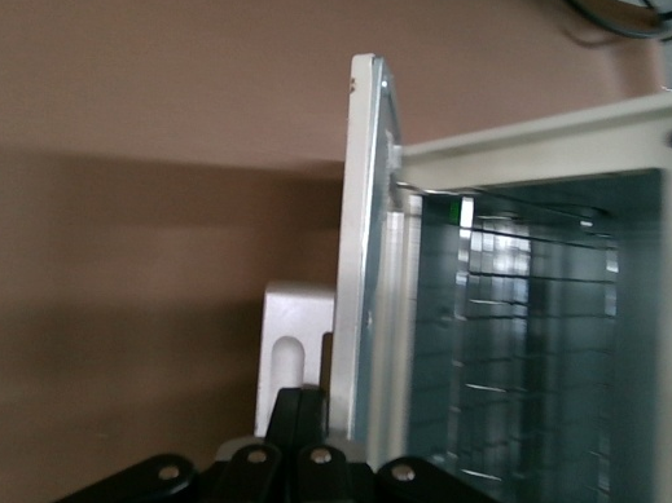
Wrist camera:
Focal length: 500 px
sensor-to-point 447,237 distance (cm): 31.7
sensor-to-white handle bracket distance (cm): 17.3
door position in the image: 368,248
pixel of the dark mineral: Not in view
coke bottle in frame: Nope
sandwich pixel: No sandwich in this image
